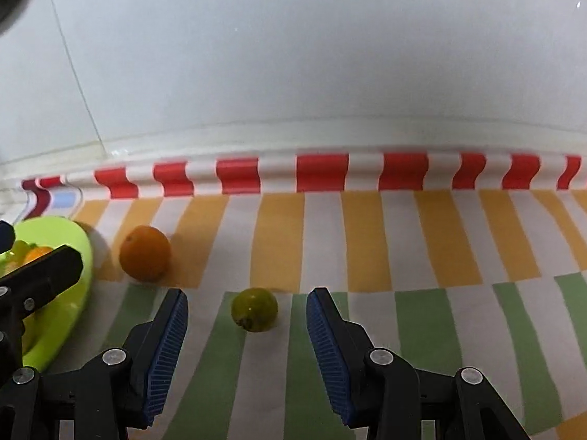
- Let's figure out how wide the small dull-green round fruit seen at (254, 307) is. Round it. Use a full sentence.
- A gripper closing on the small dull-green round fruit seen at (254, 307) needs an opening of about 0.03 m.
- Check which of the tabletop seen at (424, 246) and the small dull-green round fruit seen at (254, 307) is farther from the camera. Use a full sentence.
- Of the pair the tabletop seen at (424, 246) and the small dull-green round fruit seen at (254, 307), the one farther out is the tabletop.
